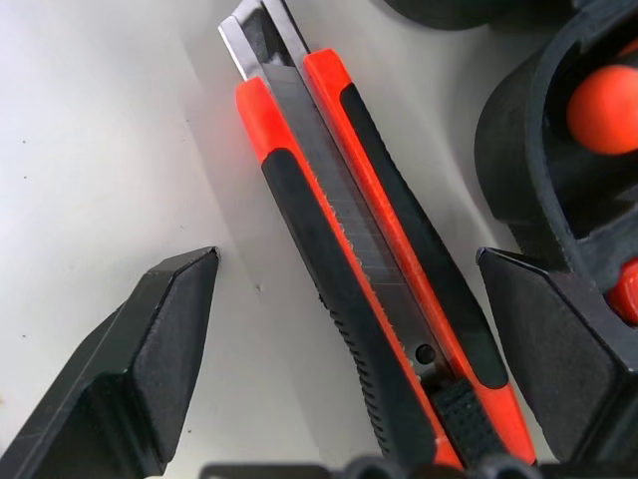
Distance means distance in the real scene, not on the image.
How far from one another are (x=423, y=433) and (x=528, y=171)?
5.9cm

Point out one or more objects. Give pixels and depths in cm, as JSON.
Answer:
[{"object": "utility knife", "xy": [375, 289], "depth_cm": 9.4}]

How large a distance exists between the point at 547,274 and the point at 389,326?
34mm

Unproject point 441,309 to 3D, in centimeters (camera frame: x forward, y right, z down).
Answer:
(9.3, 2.9, 1.6)

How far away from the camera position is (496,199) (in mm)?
101

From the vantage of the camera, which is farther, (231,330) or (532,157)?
(231,330)

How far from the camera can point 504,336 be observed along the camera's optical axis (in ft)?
0.300

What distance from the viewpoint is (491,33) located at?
110mm

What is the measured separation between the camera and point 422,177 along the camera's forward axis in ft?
0.359

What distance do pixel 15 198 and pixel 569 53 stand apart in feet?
0.444

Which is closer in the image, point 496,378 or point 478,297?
point 496,378

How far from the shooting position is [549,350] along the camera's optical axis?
7.3cm

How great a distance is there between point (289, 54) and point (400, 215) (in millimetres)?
48

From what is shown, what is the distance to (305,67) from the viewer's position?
0.309ft

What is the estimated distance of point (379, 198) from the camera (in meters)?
0.094

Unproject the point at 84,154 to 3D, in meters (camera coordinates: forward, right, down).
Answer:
(0.099, -0.059, -0.022)

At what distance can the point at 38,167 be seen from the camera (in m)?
0.098
